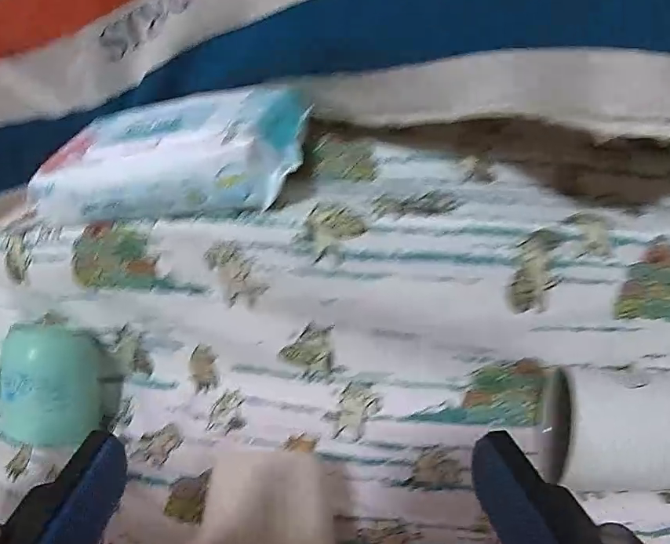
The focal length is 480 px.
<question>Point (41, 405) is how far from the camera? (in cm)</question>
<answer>I'd say 30.6 cm.</answer>
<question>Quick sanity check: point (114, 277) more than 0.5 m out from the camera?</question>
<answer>No</answer>
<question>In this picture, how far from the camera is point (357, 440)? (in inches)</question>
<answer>Depth: 13.0 in.</answer>
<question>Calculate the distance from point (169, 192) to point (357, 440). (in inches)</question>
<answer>Looks like 8.5 in.</answer>
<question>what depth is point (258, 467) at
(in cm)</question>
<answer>Somewhere near 22.8 cm.</answer>
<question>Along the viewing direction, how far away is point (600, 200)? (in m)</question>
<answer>Around 0.313 m.</answer>
